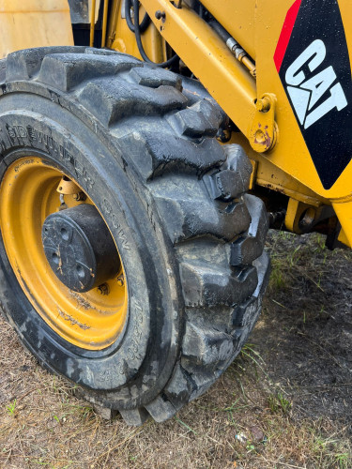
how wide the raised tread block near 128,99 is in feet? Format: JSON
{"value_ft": 0.2}
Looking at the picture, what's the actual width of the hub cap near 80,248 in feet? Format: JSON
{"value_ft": 0.6}
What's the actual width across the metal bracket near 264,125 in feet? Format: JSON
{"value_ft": 0.2}
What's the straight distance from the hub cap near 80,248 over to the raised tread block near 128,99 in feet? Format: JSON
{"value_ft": 1.3}
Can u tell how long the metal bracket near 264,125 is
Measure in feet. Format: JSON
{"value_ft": 0.4}
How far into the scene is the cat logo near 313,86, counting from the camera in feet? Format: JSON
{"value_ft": 4.9}
